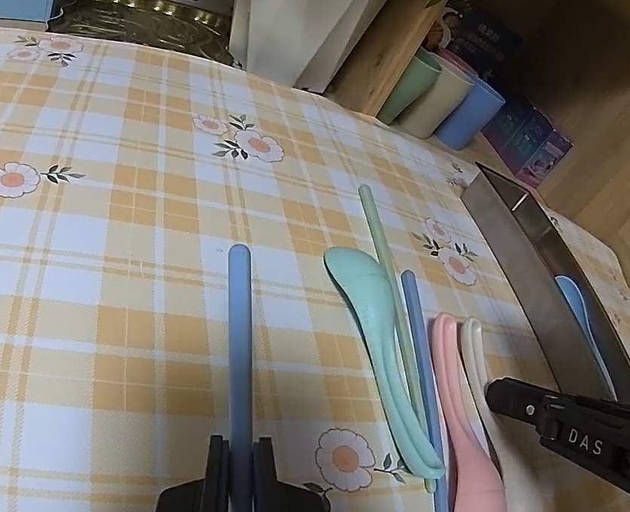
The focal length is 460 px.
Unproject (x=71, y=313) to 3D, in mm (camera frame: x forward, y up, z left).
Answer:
(171, -22, 100)

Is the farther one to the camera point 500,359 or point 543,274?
point 543,274

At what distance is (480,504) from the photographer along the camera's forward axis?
0.191m

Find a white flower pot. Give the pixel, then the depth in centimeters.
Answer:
[310,11], 40.8 centimeters

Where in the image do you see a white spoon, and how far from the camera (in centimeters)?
(520,507), 20.7 centimeters

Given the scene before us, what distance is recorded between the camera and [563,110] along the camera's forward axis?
71.2cm

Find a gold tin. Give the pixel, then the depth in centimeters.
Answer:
(144, 19), 49.5 centimeters

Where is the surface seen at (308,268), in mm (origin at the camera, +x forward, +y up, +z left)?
(261, -7, 4)

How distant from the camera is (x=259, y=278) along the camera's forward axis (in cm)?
23.7

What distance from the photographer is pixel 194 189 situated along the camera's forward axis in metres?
0.262

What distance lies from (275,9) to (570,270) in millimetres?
376

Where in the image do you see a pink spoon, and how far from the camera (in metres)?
[471, 485], 0.198 metres

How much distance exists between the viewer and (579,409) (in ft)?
0.544

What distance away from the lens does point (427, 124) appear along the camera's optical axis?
0.587 meters

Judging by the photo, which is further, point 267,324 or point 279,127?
point 279,127

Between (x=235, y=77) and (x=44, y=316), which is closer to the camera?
(x=44, y=316)

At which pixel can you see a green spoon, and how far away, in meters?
(370,297), 0.248 meters

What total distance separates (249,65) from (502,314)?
13.84 inches

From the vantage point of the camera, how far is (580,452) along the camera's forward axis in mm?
151

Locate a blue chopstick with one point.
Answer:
[240, 342]

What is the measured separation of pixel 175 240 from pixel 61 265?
61 mm

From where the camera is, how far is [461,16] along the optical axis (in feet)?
2.025

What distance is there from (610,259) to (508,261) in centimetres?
43.4
